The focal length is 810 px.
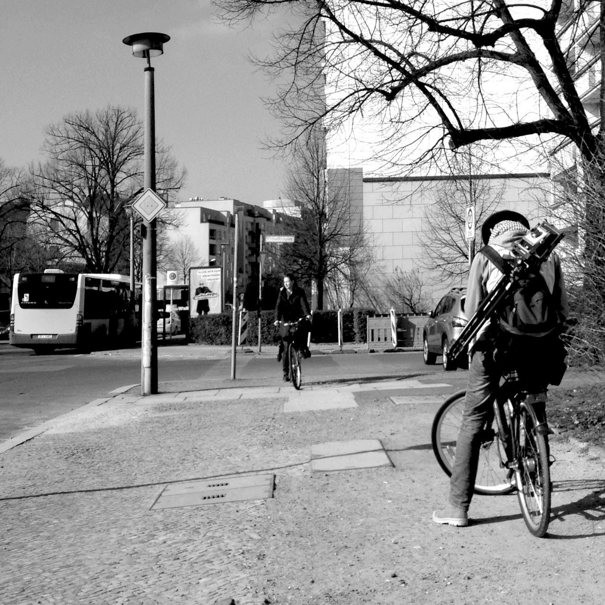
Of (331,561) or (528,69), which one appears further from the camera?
(528,69)

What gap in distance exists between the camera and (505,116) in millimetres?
13617

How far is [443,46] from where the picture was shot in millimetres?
12086

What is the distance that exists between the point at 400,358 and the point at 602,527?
17.2 metres

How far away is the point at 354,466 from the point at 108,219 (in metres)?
47.2

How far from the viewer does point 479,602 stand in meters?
3.48

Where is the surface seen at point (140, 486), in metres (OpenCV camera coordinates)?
(-1.29, 1.46, 6.46)

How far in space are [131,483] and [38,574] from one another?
2.21 meters

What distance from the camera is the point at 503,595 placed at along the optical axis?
139 inches

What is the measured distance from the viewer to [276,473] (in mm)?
6488

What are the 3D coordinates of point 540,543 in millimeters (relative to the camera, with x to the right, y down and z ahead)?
(1227, 1244, 4195)

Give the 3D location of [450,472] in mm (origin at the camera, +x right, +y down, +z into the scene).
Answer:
(1012, 1167, 5574)

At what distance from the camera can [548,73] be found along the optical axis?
13.2 m

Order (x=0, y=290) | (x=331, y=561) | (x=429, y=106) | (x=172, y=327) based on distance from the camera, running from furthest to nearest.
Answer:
(x=0, y=290)
(x=172, y=327)
(x=429, y=106)
(x=331, y=561)

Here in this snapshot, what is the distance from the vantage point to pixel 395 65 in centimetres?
1221

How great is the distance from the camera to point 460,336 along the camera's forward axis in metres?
4.58

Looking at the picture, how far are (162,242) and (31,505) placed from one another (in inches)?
2174

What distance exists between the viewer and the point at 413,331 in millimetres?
26250

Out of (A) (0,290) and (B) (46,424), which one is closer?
(B) (46,424)

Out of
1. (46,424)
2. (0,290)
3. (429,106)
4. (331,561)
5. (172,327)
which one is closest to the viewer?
(331,561)

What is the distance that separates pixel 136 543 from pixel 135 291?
125 feet

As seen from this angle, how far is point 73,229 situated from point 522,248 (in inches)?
1920
